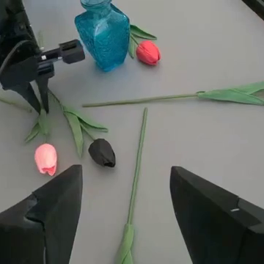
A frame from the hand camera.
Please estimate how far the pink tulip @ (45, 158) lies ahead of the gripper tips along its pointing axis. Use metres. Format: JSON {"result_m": 0.209}
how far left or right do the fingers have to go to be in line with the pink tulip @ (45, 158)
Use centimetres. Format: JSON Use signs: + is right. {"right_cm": -9.8}
